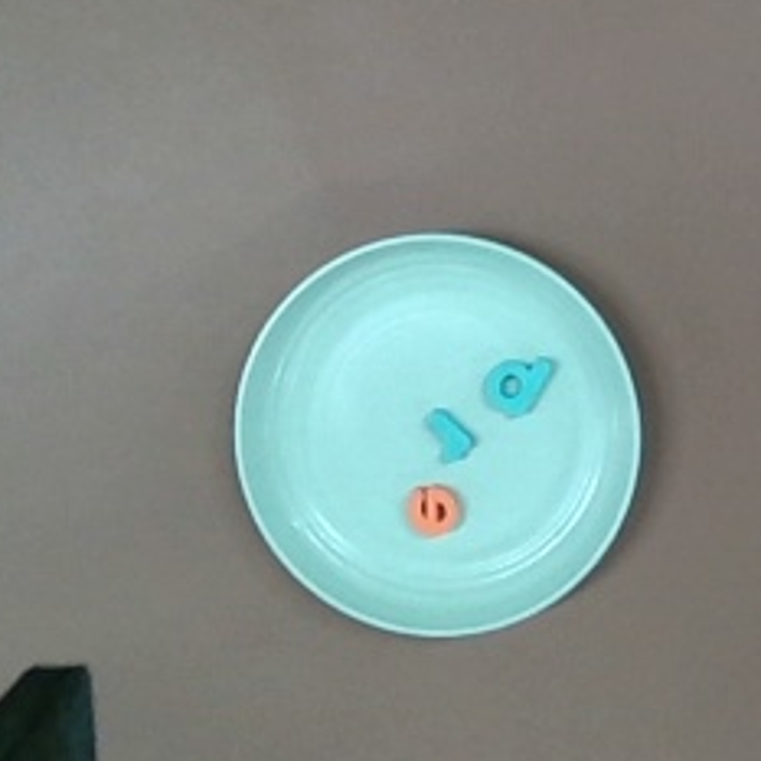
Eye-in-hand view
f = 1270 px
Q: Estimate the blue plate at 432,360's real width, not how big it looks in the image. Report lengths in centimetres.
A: 19.7 centimetres
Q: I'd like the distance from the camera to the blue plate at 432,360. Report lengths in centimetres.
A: 63.0 centimetres
